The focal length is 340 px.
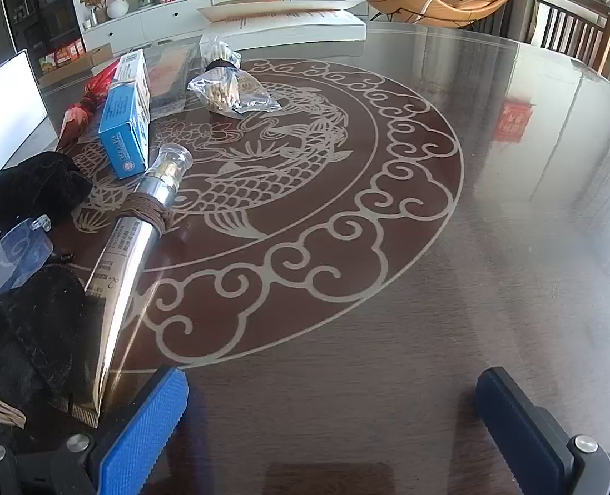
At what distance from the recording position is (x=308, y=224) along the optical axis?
16.2 centimetres

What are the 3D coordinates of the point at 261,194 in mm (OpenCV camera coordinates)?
(-23, -28, 179)

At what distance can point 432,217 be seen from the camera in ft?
0.530

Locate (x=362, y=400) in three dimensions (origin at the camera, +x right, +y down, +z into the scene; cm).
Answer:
(1.9, 5.2, 10.7)

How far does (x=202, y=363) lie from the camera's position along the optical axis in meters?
0.119

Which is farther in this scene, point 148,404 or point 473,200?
point 473,200

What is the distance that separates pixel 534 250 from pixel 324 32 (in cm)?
35.8

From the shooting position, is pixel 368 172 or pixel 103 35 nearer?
pixel 368 172

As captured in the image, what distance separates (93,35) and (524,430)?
3321 mm

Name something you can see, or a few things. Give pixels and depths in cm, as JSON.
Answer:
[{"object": "round dark table", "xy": [435, 279], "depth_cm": 13.8}]

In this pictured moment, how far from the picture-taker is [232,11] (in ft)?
1.257

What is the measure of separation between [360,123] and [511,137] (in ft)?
0.382

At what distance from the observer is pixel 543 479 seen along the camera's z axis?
0.052 m

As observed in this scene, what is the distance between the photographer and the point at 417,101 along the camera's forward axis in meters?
0.250

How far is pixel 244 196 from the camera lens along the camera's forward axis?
0.586 feet

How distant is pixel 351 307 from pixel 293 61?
29.2 cm

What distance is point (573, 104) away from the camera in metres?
0.280

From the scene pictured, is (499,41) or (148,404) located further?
(499,41)
